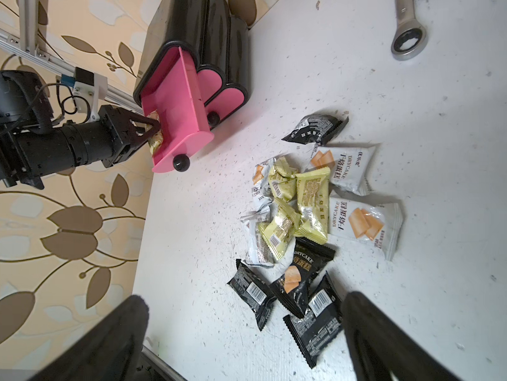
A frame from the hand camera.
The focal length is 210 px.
How far must the arm move sideways so the gripper is aligned with the white cookie packet at (361, 223)? (in centimeters)
12.7 right
Would you say the yellow packet at (278, 232) is left or right of the gripper?
right
how far ahead along the gripper direction is the yellow packet at (278, 232)
(in centimeters) Leave out the unit.
18.2
Distance from the jaw tips to the white cookie packet at (361, 223) along the approach axis? (in centimeters) Leave out the unit.
12.5
